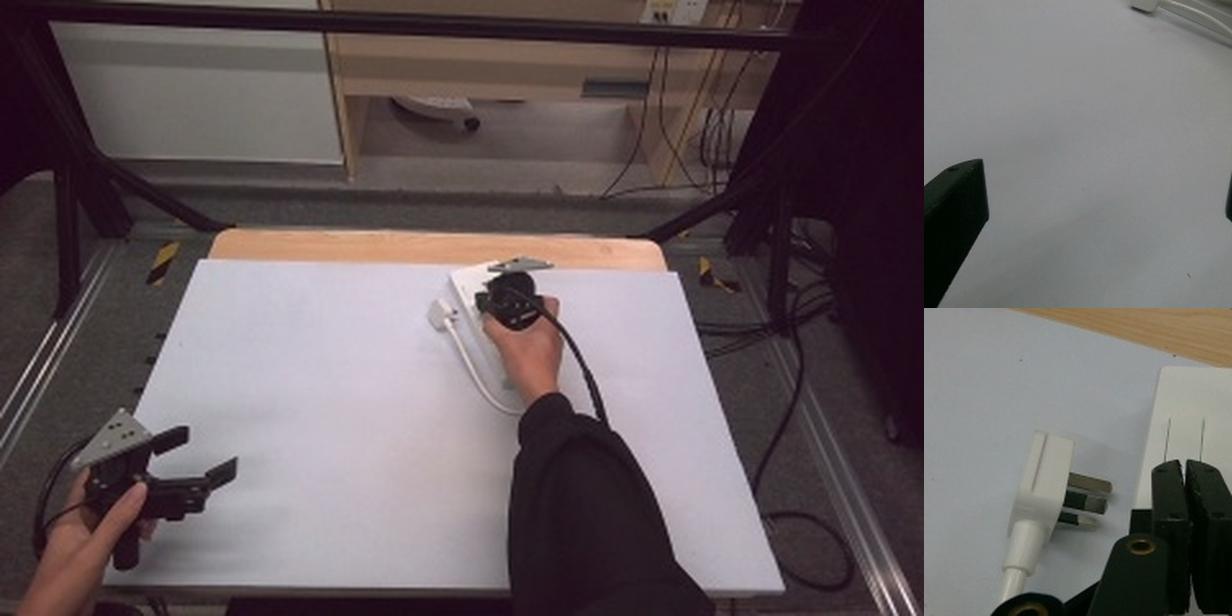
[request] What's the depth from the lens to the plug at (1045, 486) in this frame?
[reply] The distance between the lens and the plug at (1045, 486) is 12.6 centimetres.
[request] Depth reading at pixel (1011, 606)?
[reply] From where the picture was taken, pixel (1011, 606) is about 6.1 centimetres away.
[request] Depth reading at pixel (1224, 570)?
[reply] The image puts pixel (1224, 570) at a depth of 6.9 centimetres.
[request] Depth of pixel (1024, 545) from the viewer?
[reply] The distance between the lens and pixel (1024, 545) is 12.5 centimetres.
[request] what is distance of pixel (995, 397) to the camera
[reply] The depth of pixel (995, 397) is 21.6 centimetres.
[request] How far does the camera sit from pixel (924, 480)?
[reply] The distance between the camera and pixel (924, 480) comes out to 18.8 centimetres.
